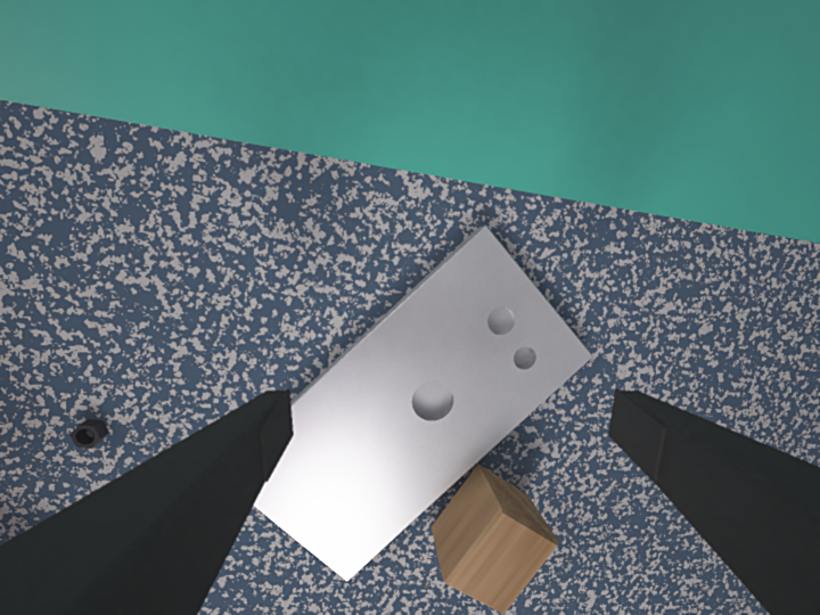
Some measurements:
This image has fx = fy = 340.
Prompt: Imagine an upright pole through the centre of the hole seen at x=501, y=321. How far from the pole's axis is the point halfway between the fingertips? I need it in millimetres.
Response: 37

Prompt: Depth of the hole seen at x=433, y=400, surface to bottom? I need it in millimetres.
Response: 5

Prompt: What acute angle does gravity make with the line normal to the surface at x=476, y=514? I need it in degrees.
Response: 90

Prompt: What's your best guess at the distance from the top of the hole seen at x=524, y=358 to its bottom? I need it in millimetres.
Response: 6

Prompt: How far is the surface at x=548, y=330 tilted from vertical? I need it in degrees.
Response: 90

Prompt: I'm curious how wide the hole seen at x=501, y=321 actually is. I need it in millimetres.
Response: 12

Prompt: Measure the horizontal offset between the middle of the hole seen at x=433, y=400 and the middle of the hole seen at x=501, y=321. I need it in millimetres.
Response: 45

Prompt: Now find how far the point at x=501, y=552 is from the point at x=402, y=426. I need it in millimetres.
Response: 62

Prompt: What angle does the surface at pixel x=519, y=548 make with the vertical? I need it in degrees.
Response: 90

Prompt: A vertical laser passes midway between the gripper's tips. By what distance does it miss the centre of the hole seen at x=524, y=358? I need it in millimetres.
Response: 43

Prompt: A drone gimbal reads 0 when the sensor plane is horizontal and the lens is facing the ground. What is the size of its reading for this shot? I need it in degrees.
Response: 11

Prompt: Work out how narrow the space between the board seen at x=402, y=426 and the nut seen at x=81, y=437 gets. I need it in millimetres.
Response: 47

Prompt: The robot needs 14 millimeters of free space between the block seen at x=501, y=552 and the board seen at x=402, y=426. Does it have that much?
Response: Nope.

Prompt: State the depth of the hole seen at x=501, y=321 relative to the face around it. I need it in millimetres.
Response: 4

